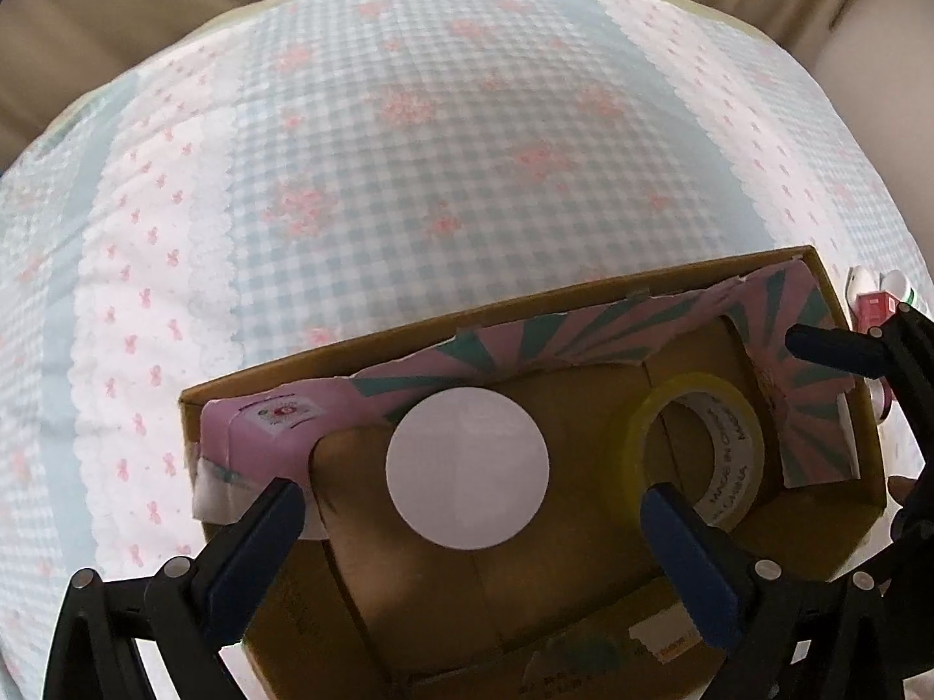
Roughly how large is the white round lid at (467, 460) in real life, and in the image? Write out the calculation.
Physical span ≈ 6.9 cm
Edges: (467, 387), (467, 549)
Span in the image = 549 − 387 = 162 px
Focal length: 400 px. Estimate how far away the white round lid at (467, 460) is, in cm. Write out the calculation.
Distance = focal length × physical span ÷ span in the image = 400 × 6.9 ÷ 162 = 17.0 cm
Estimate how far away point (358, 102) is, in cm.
26.3
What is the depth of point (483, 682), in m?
0.17
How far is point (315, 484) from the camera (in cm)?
20.5
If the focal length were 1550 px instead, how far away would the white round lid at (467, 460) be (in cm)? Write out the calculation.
Distance = focal length × physical span ÷ span in the image = 1550 × 6.9 ÷ 162 = 66.0 cm
